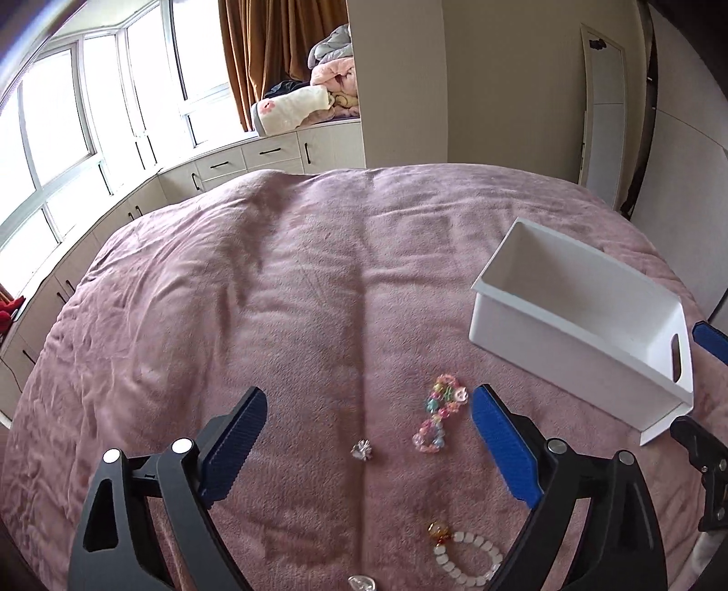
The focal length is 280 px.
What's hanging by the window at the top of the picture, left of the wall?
It's a brown curtain.

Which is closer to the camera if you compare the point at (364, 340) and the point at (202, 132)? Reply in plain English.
The point at (364, 340), it seems.

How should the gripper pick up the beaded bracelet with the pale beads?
Pinch gently, don't pull the string.

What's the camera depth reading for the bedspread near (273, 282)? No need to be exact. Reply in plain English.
The bedspread near (273, 282) sits about 15 inches away.

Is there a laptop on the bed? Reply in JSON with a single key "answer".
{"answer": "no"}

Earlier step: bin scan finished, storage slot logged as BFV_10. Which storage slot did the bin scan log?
Slot BFV_10

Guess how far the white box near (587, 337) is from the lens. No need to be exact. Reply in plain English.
About 8 inches.

